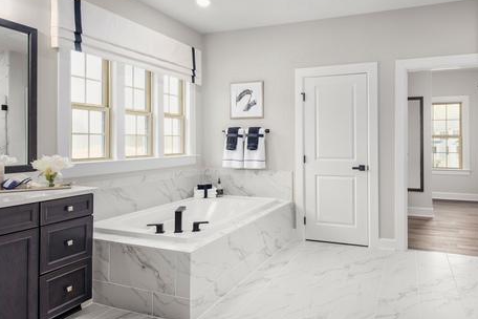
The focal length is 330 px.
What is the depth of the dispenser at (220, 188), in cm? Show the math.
Edges: (219, 177), (220, 196)
True size ≈ 25.7 cm
Apparent size = √((220 - 219)² + (196 - 177)²) = 19 px
Depth = focal length · true size / apparent size = 330 · 25.7 / 19 = 446.4 cm
